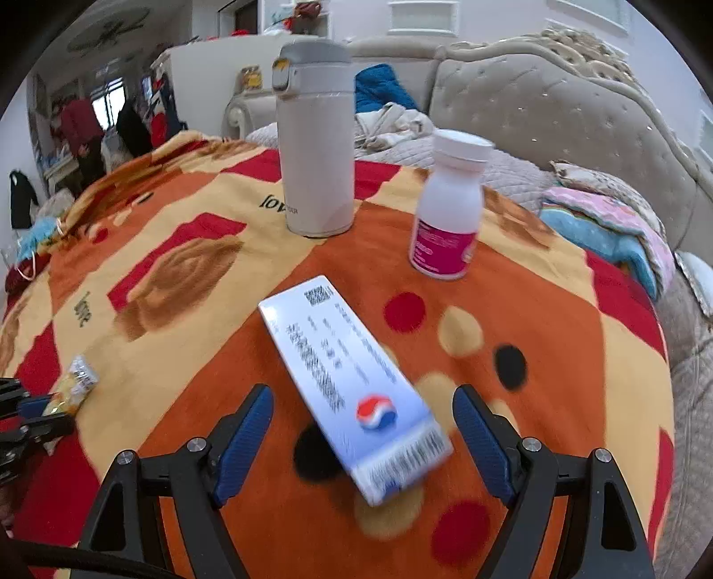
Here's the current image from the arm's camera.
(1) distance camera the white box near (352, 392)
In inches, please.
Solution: 4.7 in
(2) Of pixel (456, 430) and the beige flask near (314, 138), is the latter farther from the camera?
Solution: yes
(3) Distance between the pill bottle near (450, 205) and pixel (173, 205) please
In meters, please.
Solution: 0.354 m
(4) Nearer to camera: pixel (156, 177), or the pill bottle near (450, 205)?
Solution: the pill bottle near (450, 205)
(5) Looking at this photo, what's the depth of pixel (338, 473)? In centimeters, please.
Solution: 11.3 cm
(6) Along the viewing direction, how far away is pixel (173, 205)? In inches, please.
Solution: 11.7 in
